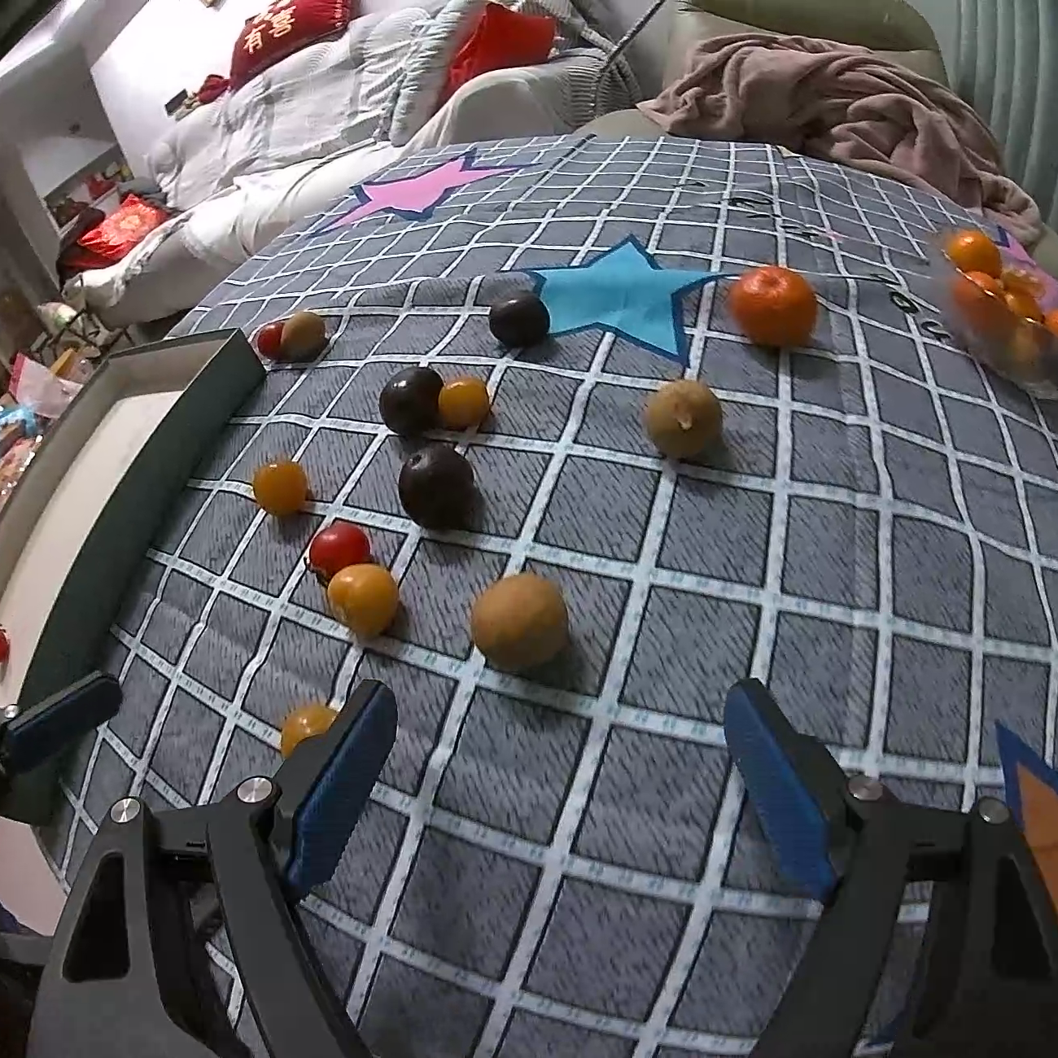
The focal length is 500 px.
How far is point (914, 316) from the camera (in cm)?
20.4
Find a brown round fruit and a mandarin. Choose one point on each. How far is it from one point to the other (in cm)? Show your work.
Brown round fruit: at (520, 623), depth ≈ 12.4 cm
Mandarin: at (772, 306), depth ≈ 17.5 cm
Gap in the image plane ≈ 15.5 cm
Depth gap = 17.5 - 12.4 = 5.1 cm
Total distance = sqrt(gap in the image plane^2 + depth gap^2) = sqrt(15.5^2 + 5.1^2) = 16.3 cm
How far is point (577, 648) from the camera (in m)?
0.14
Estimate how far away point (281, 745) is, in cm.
12.2
